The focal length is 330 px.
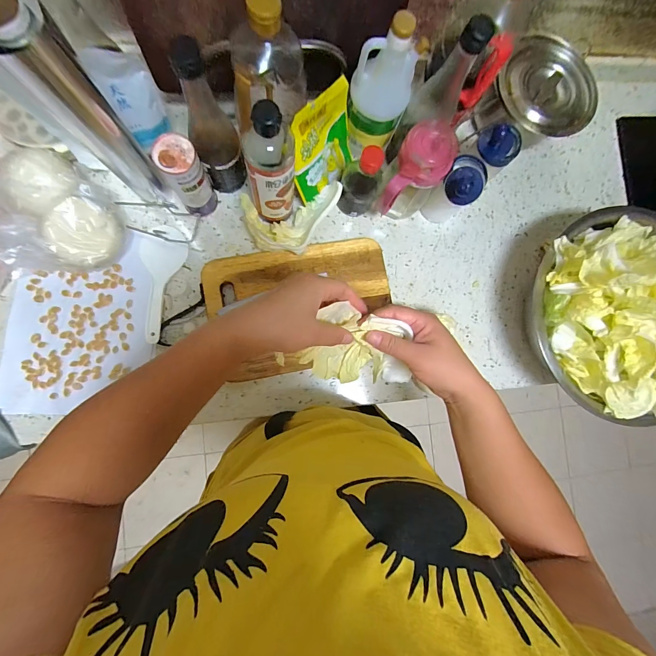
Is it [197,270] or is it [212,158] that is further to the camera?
[197,270]

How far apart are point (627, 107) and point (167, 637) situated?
1070 mm

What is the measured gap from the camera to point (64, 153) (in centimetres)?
47.8

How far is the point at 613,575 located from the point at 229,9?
2522mm

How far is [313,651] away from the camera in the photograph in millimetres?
167

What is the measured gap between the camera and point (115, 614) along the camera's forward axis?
18.7 cm

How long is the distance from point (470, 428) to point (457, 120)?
50.0 cm

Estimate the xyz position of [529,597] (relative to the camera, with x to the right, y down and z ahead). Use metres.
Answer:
(0.120, 0.161, 0.198)

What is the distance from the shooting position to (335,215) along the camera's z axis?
58.2cm

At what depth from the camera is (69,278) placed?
52.0 cm

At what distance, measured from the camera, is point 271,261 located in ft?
1.786

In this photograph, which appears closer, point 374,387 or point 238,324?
point 238,324

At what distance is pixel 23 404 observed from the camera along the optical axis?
501 mm

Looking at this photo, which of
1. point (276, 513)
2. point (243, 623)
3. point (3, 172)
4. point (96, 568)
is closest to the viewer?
point (243, 623)

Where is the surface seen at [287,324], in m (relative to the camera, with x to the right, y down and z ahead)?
(-0.034, -0.003, 0.280)

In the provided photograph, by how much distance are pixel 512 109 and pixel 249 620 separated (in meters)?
0.717

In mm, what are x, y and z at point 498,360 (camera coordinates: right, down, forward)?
(308, 60, 601)

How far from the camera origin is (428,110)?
496mm

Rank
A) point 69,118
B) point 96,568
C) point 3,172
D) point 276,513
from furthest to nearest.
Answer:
point 3,172 → point 69,118 → point 96,568 → point 276,513

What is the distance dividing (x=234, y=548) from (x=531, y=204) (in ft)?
2.383

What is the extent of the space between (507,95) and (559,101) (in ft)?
0.322

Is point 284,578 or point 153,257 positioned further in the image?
point 153,257

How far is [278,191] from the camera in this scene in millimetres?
450
